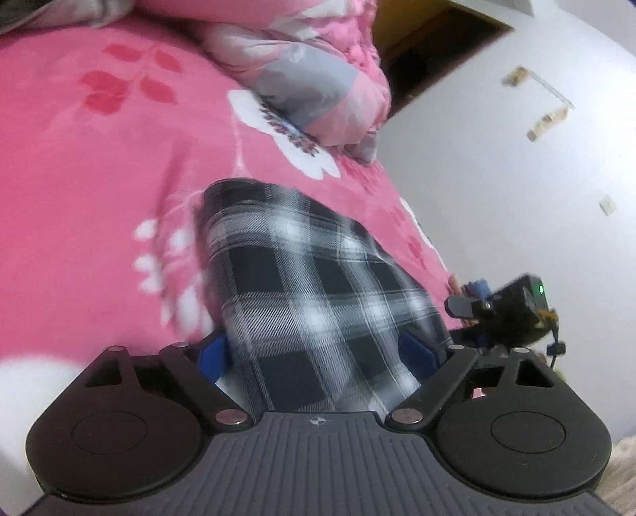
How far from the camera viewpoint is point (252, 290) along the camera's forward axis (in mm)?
140

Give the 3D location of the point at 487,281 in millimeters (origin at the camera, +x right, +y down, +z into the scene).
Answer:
(848, 74, 1349)

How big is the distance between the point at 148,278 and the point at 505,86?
6.700 ft

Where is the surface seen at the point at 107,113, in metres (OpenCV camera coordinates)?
(-0.151, -0.109, 0.151)

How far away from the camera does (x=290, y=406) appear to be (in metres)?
0.12

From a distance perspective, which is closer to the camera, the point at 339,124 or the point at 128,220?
the point at 128,220

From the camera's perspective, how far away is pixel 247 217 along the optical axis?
161 mm

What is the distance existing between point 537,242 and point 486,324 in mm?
1324

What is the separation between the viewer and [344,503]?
0.04m

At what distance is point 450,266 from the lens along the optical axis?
58.28 inches

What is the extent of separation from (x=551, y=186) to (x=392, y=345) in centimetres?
157.0

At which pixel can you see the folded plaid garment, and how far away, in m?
(313, 285), 0.173 m

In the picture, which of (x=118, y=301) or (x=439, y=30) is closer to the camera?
(x=118, y=301)

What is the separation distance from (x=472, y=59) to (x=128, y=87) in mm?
2141

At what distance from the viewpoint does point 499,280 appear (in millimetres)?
1311

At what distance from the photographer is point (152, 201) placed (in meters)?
0.15

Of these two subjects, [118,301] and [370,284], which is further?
[370,284]

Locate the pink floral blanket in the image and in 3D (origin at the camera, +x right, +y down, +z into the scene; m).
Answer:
(99, 190), at (-0.115, -0.040, 0.120)

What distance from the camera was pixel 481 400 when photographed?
61mm
